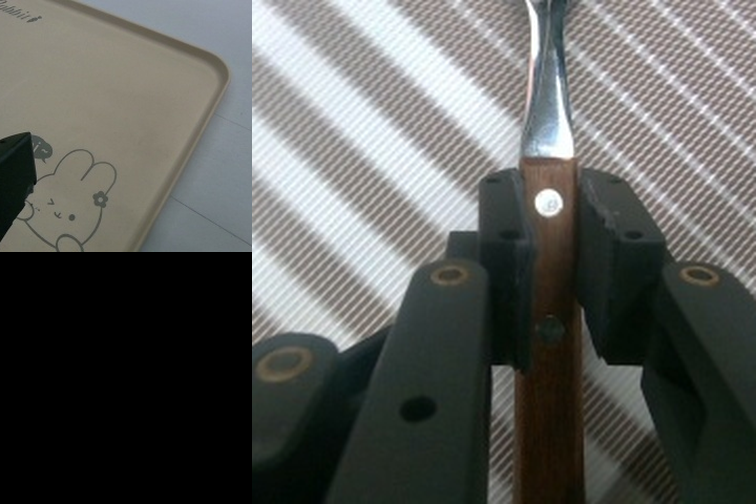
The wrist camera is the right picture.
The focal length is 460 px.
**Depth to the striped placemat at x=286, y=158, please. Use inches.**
The striped placemat at x=286, y=158 sits about 4.7 in away.

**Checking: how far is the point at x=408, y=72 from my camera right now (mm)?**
120 mm from the camera.

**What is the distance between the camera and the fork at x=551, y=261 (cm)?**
Maybe 10.0 cm.

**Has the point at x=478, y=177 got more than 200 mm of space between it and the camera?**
no

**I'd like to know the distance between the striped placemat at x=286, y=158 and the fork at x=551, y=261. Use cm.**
Around 7.4 cm, point to point.

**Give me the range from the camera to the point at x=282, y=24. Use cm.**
It's about 12.1 cm away.

